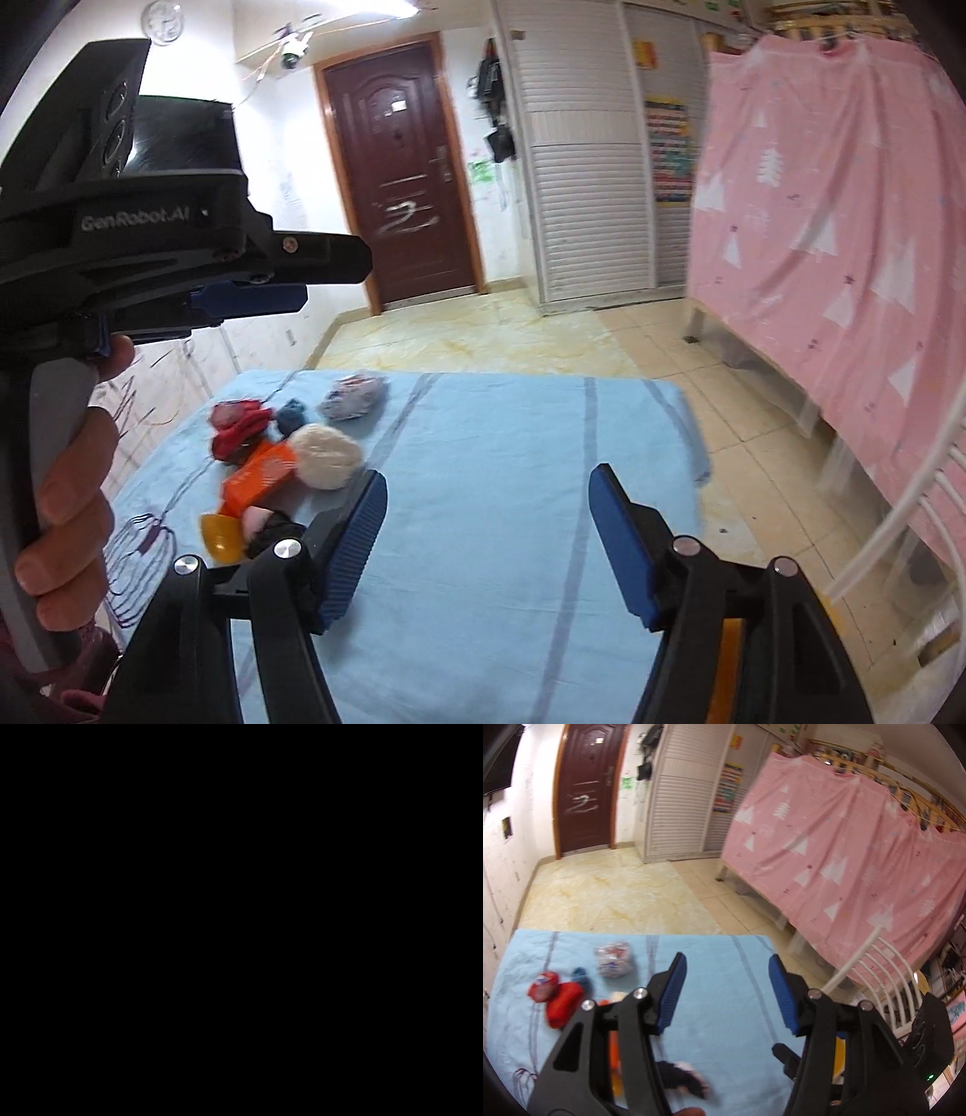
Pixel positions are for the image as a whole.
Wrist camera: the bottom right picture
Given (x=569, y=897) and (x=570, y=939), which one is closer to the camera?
(x=570, y=939)

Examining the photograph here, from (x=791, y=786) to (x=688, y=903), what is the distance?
138.3 cm

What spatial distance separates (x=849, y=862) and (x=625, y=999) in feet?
4.564

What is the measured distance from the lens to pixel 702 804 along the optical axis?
1893mm

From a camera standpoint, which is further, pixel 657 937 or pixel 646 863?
pixel 646 863

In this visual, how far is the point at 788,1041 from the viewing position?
0.755 ft

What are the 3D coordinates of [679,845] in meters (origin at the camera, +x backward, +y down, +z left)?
(-2.107, -0.845, 0.577)

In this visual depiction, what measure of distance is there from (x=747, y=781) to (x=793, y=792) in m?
1.107

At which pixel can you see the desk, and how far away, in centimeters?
(724, 1025), 23.5 centimeters

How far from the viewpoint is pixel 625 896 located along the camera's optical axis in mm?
1475

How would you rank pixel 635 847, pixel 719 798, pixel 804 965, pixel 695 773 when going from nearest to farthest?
1. pixel 804 965
2. pixel 695 773
3. pixel 719 798
4. pixel 635 847

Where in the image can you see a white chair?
(887,965)

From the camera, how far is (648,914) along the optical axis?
4.580ft

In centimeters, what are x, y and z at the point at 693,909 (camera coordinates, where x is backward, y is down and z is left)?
(-159.8, -4.8, 29.3)

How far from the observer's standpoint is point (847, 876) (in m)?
1.072

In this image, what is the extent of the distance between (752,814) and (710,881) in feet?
2.796

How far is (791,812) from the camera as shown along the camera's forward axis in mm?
1294

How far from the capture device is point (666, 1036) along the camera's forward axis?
200 millimetres

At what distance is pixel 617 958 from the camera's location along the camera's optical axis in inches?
9.13
